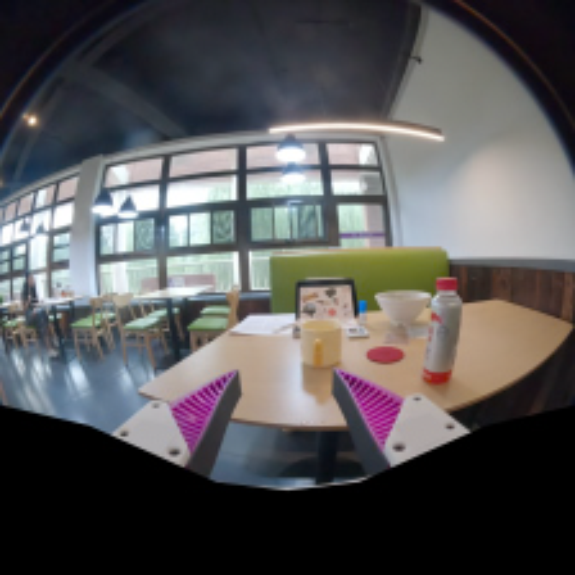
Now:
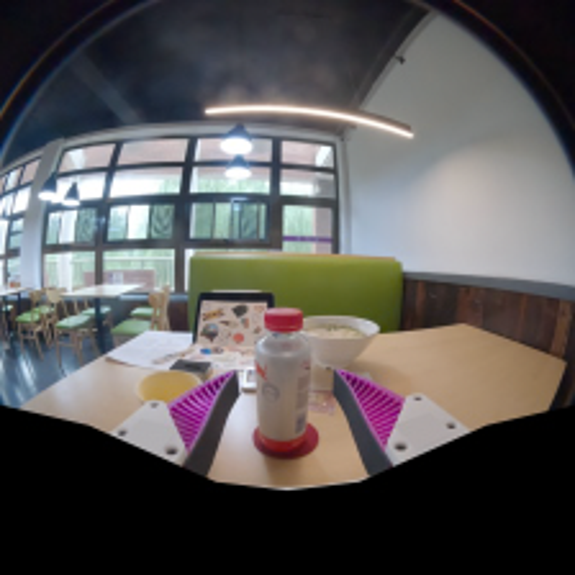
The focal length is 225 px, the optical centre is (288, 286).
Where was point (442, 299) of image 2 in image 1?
[480, 279]
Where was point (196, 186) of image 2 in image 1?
[249, 191]
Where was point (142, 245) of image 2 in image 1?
[205, 250]
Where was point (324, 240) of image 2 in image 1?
[377, 234]
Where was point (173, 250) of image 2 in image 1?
[236, 252]
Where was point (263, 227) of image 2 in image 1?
[320, 226]
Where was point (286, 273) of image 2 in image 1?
[353, 265]
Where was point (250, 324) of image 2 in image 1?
[339, 302]
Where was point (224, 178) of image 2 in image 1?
[275, 182]
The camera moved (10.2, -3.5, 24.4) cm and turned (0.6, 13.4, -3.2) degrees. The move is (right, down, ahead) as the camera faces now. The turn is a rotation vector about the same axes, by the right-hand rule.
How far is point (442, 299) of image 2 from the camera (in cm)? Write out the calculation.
In image 1: (480, 279)
Lens distortion: too large to triangulate
Depth ~ 94.3 cm
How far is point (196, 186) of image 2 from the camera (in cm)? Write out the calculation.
In image 1: (249, 191)
Lens distortion: too large to triangulate
Depth ~ 266.6 cm
